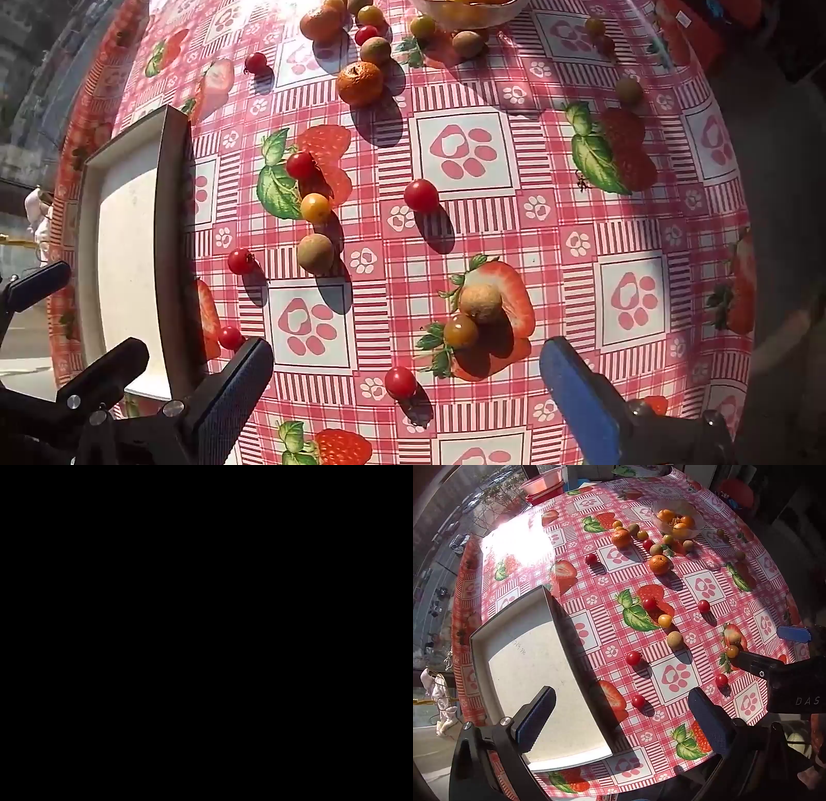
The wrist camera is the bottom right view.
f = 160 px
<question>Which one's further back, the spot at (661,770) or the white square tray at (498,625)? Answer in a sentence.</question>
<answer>Of the spot at (661,770) and the white square tray at (498,625), the one sitting further away is the white square tray at (498,625).</answer>
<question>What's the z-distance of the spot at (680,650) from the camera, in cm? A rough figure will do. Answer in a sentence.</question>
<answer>The camera sees the spot at (680,650) at a depth of 24 cm.</answer>
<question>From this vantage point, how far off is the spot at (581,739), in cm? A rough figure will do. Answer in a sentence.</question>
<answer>Relative to the camera, the spot at (581,739) sits at a depth of 22 cm.</answer>
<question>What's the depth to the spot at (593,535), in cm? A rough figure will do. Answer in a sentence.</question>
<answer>From the lens, the spot at (593,535) is about 29 cm away.</answer>
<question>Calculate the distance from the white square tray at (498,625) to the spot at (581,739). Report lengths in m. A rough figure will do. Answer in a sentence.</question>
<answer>The white square tray at (498,625) and the spot at (581,739) are 0.27 m apart.</answer>
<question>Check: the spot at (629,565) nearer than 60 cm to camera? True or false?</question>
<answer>True</answer>
